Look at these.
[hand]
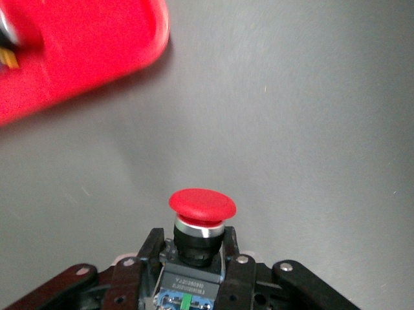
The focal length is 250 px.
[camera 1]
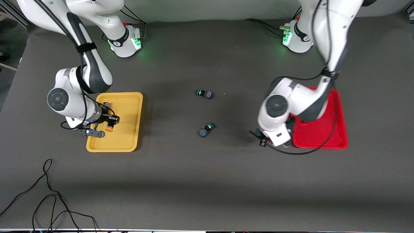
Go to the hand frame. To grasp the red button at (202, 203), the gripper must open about 1.5 inches.
